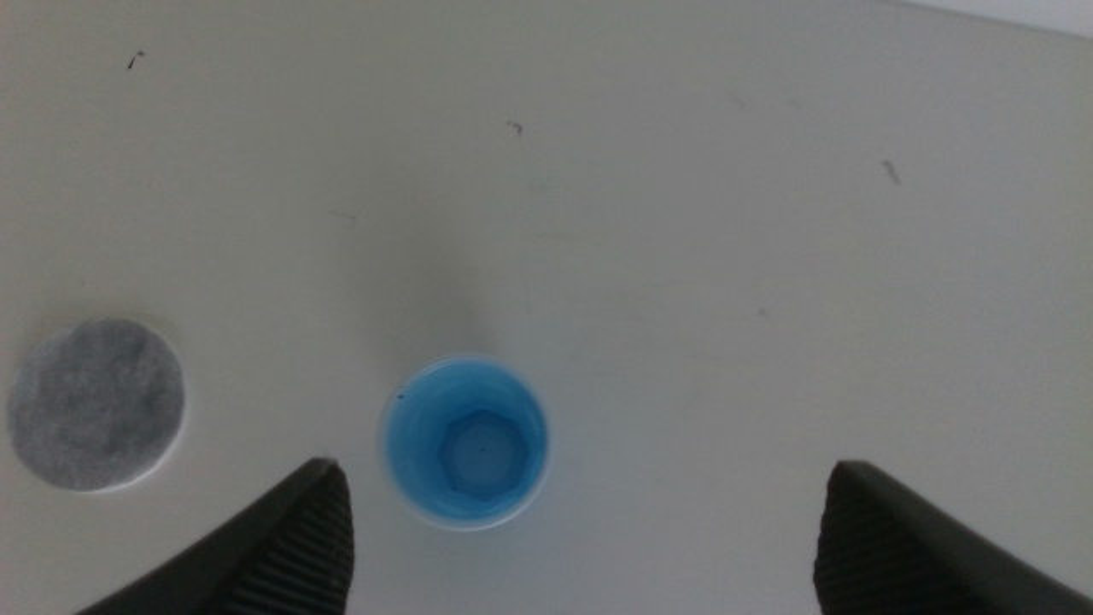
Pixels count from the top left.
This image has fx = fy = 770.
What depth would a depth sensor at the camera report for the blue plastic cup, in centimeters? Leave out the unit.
38.8
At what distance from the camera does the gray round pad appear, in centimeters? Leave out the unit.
38.5
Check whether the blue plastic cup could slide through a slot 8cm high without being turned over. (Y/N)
Y
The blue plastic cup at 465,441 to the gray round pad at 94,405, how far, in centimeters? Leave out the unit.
18.4
